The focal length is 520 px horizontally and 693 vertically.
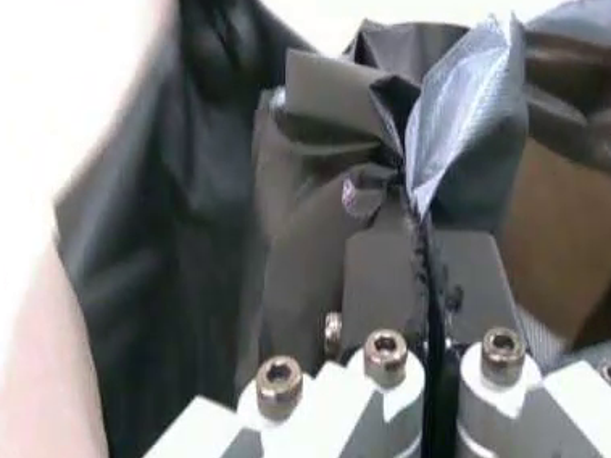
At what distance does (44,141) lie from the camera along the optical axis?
34.0cm

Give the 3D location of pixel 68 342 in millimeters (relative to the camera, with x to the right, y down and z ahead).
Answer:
(-147, 53, 345)

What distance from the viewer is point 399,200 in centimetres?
13.0

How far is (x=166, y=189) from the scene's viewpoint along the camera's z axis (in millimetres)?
336

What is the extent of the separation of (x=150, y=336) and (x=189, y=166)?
0.282 ft

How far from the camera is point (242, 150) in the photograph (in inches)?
14.67

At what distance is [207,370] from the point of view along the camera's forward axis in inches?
13.80

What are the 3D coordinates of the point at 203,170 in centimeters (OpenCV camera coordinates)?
(-6.7, -3.0, 36.0)

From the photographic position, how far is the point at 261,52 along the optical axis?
382 millimetres

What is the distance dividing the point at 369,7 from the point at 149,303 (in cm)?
29.8

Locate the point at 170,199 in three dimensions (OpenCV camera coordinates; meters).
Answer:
(-0.084, -0.014, 0.337)

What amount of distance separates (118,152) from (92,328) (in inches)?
3.26

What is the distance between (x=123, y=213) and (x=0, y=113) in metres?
0.089

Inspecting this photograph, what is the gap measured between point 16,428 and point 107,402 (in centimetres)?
7.7

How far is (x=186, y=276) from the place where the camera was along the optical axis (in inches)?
13.51

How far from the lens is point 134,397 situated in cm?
30.5

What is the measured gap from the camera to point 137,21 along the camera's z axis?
1.223ft

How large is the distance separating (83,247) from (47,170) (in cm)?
7.3
